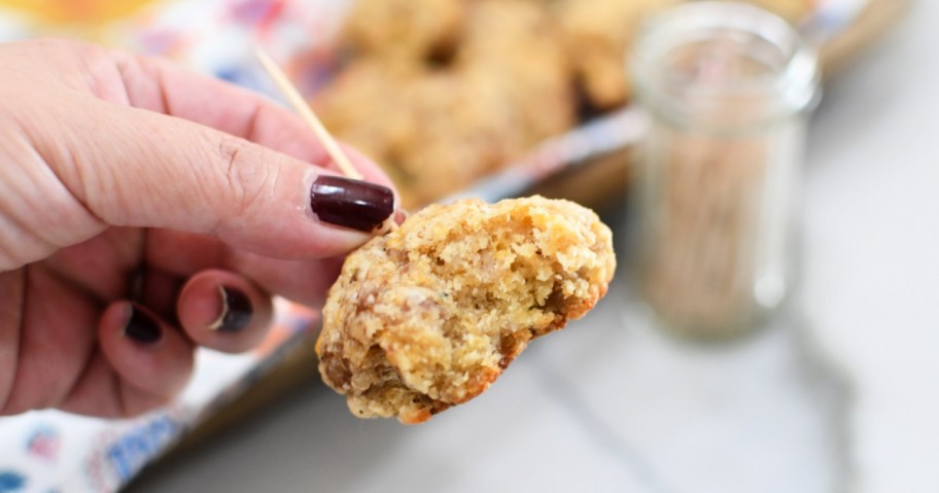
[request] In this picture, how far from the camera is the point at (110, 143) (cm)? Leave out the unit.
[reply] 20.6
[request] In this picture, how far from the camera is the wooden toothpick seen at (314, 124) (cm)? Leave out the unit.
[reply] 22.2
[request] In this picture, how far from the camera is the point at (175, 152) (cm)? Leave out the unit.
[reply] 20.7
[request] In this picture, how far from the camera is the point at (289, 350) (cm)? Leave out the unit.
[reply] 27.9
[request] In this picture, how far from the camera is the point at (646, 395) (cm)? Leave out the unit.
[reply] 30.2
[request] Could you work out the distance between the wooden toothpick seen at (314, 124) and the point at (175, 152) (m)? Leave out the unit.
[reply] 0.025
